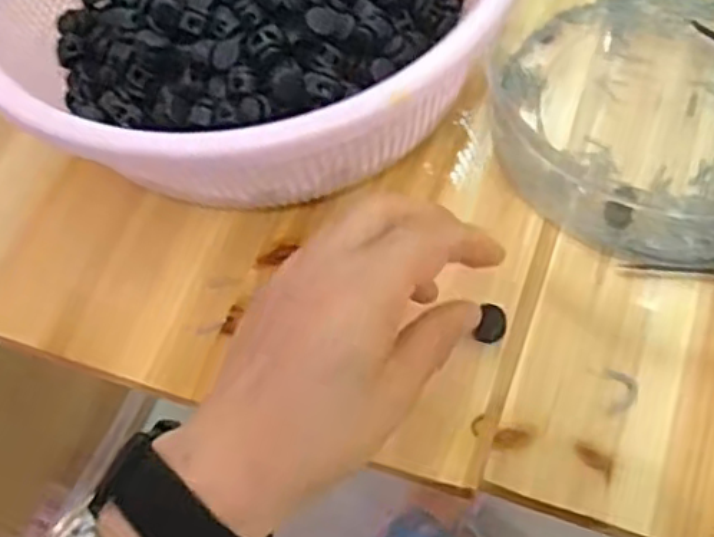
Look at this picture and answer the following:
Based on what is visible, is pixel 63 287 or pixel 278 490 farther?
pixel 63 287

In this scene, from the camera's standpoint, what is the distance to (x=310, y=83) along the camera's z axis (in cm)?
40.7

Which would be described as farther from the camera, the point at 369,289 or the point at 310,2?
the point at 310,2

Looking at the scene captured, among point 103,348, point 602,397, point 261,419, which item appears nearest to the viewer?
point 261,419

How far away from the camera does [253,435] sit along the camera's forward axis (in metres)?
0.281

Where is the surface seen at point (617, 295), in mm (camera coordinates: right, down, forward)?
(124, 13, 396)

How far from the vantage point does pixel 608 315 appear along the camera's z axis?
0.390 metres

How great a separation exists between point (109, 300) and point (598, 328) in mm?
241

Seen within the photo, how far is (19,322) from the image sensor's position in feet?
1.430

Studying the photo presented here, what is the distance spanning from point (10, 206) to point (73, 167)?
0.039 meters

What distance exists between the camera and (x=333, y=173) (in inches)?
15.55

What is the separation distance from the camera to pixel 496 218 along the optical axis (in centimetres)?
42.9

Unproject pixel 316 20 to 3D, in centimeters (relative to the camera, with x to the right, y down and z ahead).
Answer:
(-2.0, -12.3, 42.3)

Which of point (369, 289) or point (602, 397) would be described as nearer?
point (369, 289)

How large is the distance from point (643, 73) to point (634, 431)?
209mm

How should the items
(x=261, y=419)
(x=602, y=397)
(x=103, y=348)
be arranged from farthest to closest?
(x=103, y=348)
(x=602, y=397)
(x=261, y=419)

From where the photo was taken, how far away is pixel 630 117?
0.446m

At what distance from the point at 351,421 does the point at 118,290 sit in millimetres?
192

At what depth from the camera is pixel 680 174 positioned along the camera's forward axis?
418mm

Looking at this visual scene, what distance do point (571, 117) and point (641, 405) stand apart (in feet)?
0.543

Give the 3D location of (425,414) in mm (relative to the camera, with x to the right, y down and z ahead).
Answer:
(31, 66, 380)

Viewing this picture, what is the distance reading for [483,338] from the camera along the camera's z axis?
1.291ft

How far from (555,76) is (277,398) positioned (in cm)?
27.4
